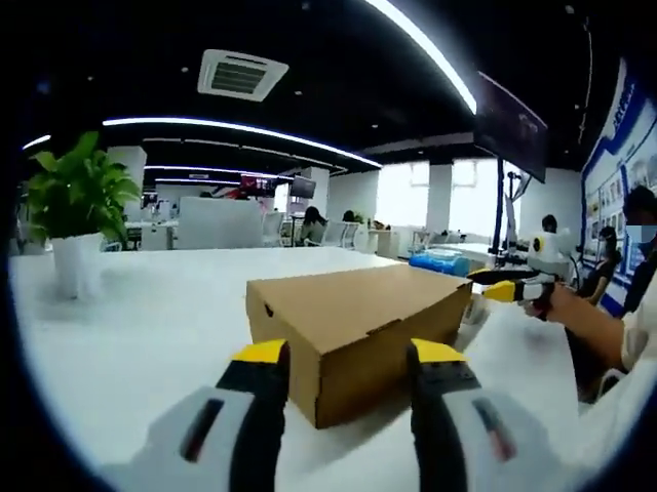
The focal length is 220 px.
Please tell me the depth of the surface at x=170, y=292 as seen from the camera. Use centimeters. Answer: Somewhere near 34.9 cm.
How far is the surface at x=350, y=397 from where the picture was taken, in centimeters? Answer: Estimated at 15.3 cm.
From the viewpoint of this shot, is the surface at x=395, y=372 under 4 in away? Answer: No.
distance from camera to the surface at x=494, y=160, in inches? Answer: It's 140.5 in away.
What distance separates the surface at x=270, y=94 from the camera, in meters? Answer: The surface at x=270, y=94 sits about 2.364 m away.
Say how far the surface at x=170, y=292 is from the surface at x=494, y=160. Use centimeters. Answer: Best guess: 526.6 cm.
